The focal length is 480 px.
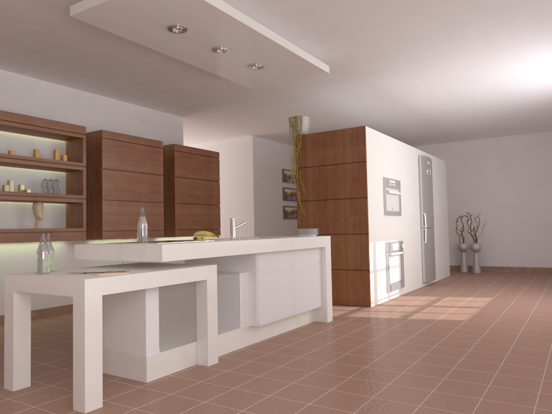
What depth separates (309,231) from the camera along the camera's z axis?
4.37 metres

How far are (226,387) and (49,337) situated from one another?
213cm

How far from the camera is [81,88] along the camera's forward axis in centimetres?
536

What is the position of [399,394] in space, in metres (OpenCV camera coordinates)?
(0.64, 0.97, 2.48)

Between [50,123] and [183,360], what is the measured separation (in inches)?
117

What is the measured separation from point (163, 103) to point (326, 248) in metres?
3.01

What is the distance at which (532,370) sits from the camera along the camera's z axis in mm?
2843

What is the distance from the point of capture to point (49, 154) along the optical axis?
5.02m

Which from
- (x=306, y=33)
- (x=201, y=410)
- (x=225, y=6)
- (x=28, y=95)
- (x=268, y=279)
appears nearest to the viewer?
(x=201, y=410)

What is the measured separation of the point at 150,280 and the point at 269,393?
0.90 m

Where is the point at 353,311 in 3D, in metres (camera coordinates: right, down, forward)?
(0.81, 1.09, 4.99)

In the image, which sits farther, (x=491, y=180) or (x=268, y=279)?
(x=491, y=180)

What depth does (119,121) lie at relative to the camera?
5.89 meters

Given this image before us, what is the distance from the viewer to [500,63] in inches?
190

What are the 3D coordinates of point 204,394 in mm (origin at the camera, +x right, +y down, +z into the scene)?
(-384, 999, 2550)

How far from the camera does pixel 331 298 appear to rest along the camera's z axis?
4.50 metres

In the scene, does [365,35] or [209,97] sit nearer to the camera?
[365,35]

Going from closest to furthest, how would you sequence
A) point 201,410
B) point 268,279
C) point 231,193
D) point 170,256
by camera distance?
point 201,410, point 170,256, point 268,279, point 231,193

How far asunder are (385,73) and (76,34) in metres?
3.03

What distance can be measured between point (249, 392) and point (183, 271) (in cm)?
81

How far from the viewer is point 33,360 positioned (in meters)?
3.31

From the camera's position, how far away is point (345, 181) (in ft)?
17.8

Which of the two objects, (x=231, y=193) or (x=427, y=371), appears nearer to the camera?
(x=427, y=371)
